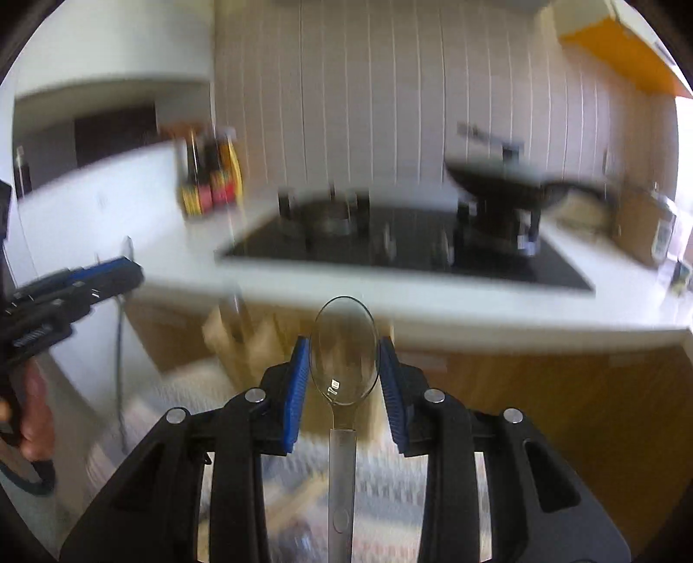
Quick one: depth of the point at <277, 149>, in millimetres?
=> I'd estimate 823 millimetres.
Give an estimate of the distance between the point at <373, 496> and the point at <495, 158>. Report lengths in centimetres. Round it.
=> Looks like 64 centimetres.
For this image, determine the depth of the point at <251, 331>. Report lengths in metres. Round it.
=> I'd estimate 0.28 metres.
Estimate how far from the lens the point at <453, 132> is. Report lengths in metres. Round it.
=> Close to 0.68 metres.
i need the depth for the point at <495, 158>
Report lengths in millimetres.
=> The point at <495, 158> sits about 470 millimetres away.
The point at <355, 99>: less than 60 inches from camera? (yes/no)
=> yes
